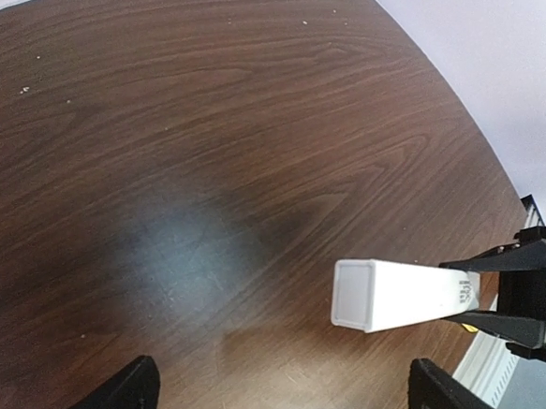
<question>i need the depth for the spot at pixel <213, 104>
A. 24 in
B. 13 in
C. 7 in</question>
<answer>B</answer>
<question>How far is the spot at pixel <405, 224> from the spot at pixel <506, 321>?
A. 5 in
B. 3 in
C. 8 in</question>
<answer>C</answer>
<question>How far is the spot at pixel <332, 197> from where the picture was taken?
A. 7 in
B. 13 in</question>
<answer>B</answer>
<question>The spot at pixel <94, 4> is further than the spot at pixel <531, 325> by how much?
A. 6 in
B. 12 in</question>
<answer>A</answer>
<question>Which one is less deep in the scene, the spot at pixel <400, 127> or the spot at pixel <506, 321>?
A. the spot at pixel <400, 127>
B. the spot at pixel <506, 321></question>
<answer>B</answer>
